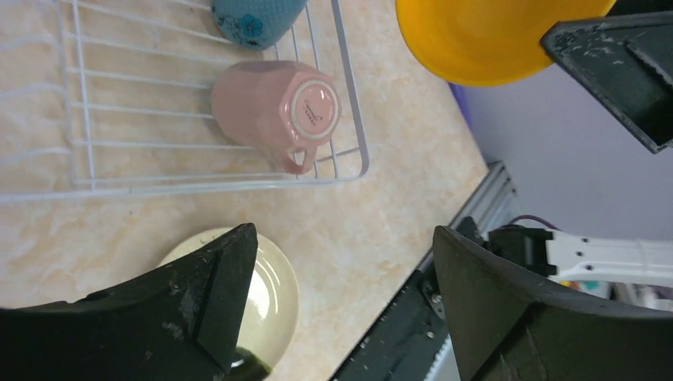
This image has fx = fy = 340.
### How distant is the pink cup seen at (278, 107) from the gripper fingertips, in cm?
14.5

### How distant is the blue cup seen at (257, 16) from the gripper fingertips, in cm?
27.1

